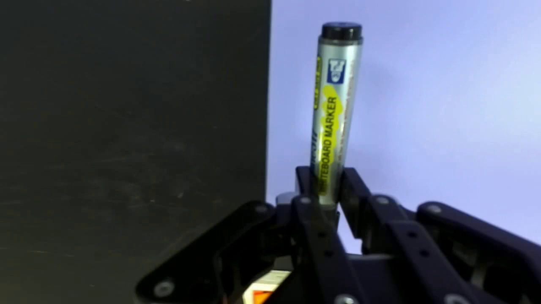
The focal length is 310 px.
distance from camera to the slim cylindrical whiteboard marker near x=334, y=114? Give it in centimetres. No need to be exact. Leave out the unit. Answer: 14
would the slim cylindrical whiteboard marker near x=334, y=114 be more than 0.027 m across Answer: No
